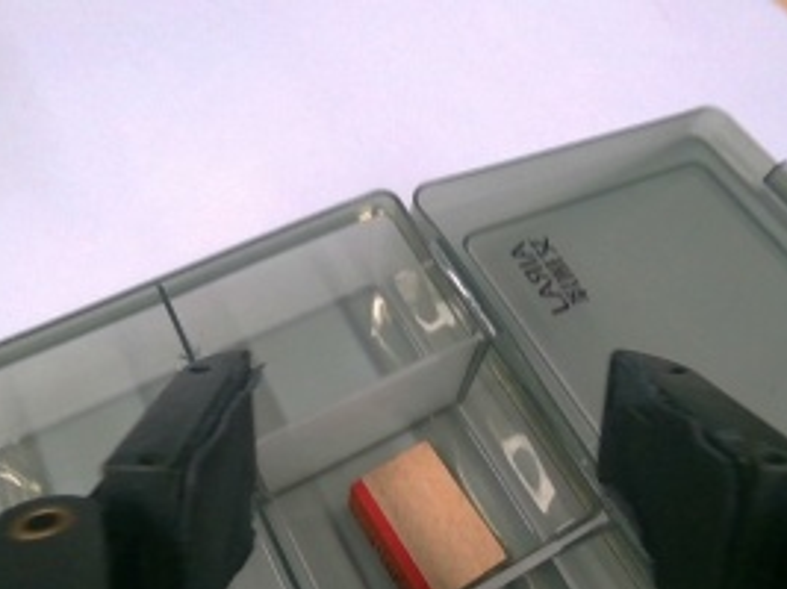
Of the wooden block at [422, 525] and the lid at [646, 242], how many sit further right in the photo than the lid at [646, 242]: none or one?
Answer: none
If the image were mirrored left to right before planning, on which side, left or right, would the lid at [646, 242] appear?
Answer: left
